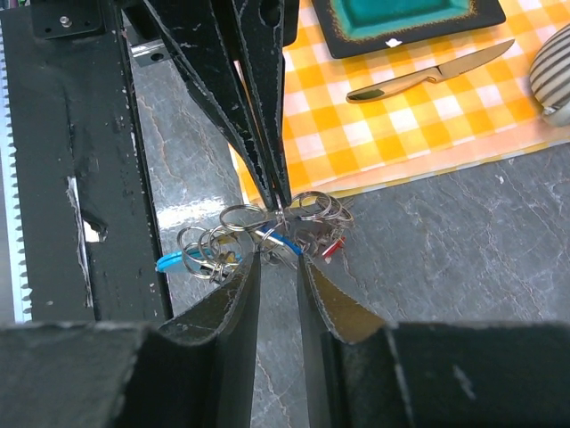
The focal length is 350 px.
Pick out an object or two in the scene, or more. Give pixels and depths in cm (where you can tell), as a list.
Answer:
- red key (331, 248)
- rings (241, 217)
- knife (427, 78): 37.8 cm
- blue key (285, 241)

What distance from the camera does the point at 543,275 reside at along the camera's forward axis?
13.28 inches

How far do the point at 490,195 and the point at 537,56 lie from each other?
156 mm

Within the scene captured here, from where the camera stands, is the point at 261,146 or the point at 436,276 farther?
the point at 436,276

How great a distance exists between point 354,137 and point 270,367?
0.772 feet

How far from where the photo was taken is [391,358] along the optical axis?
42mm

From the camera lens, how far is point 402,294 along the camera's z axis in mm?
326

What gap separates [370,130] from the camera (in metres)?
0.360

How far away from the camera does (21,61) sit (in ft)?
1.185

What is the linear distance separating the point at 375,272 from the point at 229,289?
0.818ft

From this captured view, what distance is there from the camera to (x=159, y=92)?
364 mm

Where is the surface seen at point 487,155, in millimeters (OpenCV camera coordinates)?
(213, -62, 360)

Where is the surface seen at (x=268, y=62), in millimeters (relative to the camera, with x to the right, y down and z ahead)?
(-5, -53, 122)

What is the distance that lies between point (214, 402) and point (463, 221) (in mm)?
343

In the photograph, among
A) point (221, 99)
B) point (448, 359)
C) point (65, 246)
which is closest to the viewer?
point (448, 359)

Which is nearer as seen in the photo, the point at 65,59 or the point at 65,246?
the point at 65,246

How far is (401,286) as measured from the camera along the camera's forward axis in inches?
12.90

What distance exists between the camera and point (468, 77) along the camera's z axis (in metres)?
0.382
